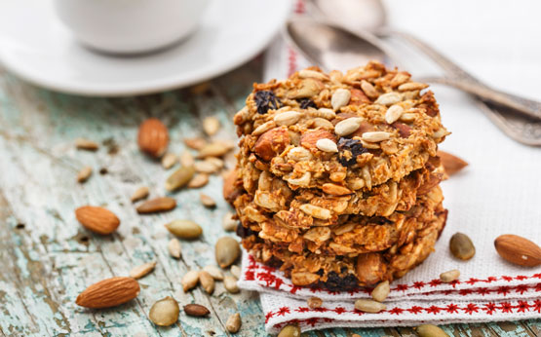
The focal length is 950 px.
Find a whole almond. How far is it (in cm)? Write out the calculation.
Position in the image: (109, 293)
Edges: (75, 301), (138, 285)
Span in the image = √((138 − 75)² + (301 − 285)²) = 65 px
Real span ≈ 2.3 cm
Depth = focal length × real span ÷ span in the image = 950 × 2.3 ÷ 65 = 33.6 cm
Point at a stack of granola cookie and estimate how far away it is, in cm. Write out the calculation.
Position in the image: (340, 176)
Edges: (323, 285), (358, 67)
Span in the image = √((358 − 323)² + (285 − 67)²) = 221 px
Real span ≈ 7.2 cm
Depth = focal length × real span ÷ span in the image = 950 × 7.2 ÷ 221 = 31.0 cm
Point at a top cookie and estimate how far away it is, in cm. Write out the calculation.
Position in the image: (339, 128)
Edges: (238, 131), (441, 124)
Span in the image = √((441 − 238)² + (131 − 124)²) = 203 px
Real span ≈ 6.7 cm
Depth = focal length × real span ÷ span in the image = 950 × 6.7 ÷ 203 = 31.4 cm
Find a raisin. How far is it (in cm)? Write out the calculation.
Position in the image: (340, 282)
Edges: (325, 282), (357, 283)
Span in the image = √((357 − 325)² + (283 − 282)²) = 32 px
Real span ≈ 1.1 cm
Depth = focal length × real span ÷ span in the image = 950 × 1.1 ÷ 32 = 32.7 cm
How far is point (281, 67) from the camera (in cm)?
42.5
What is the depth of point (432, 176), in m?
0.314
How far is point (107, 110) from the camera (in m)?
0.428
